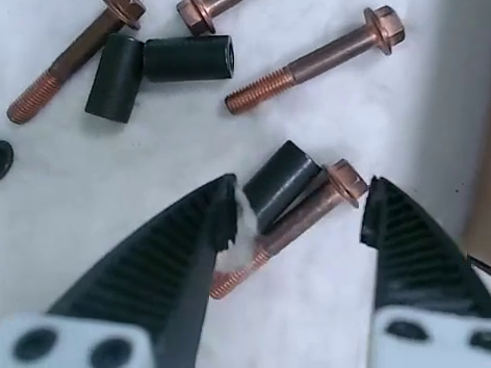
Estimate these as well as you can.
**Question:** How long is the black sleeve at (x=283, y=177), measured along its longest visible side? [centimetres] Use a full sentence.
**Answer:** The actual length of the black sleeve at (x=283, y=177) is close to 2.8 centimetres.

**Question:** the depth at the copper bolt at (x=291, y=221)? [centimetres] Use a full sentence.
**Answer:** The distance between the lens and the copper bolt at (x=291, y=221) is 17.4 centimetres.

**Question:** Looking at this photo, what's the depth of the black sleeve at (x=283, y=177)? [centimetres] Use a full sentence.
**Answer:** The estimated depth of the black sleeve at (x=283, y=177) from the camera is 17.1 centimetres.

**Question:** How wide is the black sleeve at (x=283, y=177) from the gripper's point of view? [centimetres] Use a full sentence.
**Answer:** The black sleeve at (x=283, y=177) has a width of 1.7 centimetres.

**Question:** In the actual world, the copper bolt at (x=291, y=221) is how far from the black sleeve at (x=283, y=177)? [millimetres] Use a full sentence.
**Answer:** Measured point to point, the copper bolt at (x=291, y=221) and the black sleeve at (x=283, y=177) are 18 millimetres apart.

